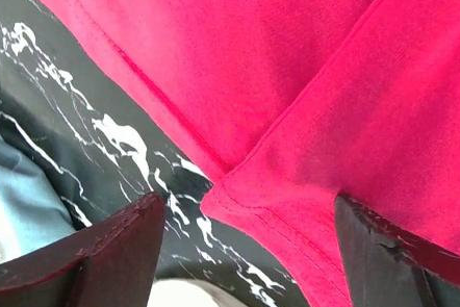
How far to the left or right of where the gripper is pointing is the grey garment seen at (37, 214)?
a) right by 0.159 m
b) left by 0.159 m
b
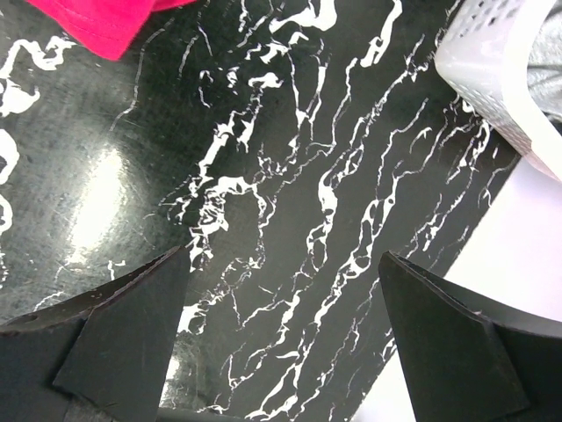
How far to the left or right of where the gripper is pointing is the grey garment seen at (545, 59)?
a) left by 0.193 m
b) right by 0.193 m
b
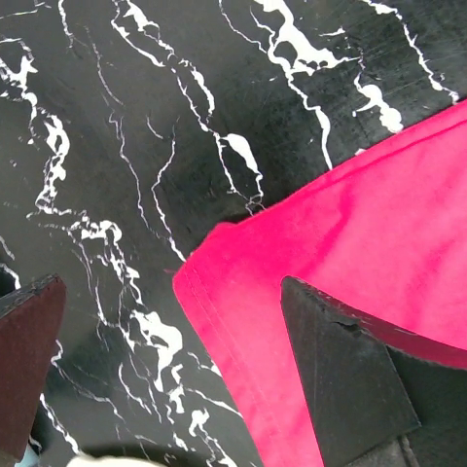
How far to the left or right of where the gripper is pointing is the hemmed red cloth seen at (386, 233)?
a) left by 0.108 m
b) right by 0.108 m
b
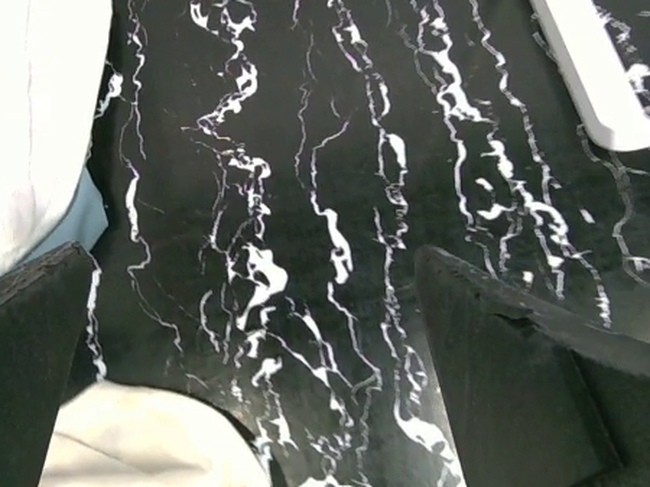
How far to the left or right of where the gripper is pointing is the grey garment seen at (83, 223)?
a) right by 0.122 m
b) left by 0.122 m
b
